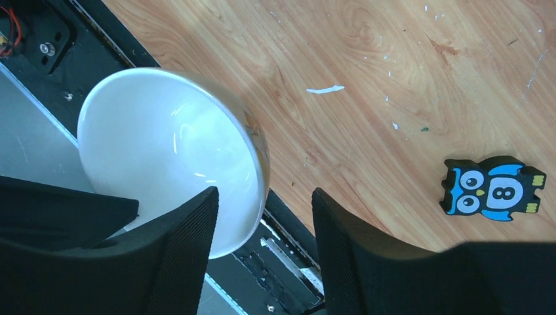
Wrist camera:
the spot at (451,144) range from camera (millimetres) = 248
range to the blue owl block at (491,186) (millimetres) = 235
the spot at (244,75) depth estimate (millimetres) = 272
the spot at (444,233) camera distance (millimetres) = 276
